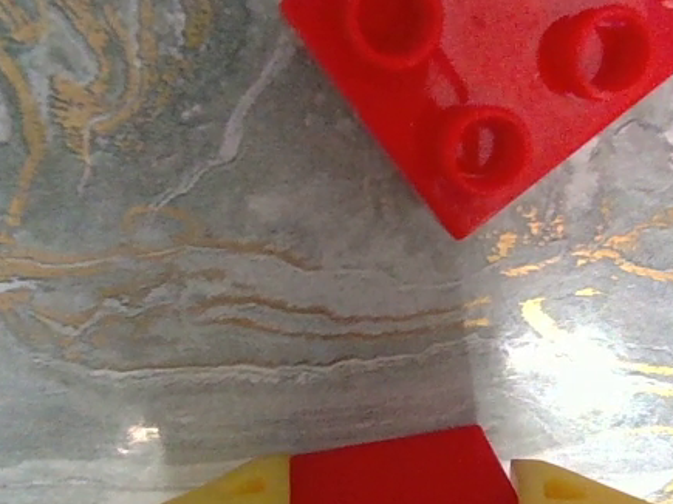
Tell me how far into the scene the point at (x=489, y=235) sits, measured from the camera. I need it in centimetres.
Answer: 8.8
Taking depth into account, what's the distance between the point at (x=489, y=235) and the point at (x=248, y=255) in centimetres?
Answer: 3.5
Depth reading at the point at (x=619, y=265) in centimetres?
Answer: 9.1
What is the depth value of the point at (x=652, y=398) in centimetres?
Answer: 9.9
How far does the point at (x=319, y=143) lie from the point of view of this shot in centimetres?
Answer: 8.2
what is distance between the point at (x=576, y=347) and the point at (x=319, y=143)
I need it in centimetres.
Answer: 5.2
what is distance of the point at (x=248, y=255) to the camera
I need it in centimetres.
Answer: 8.6
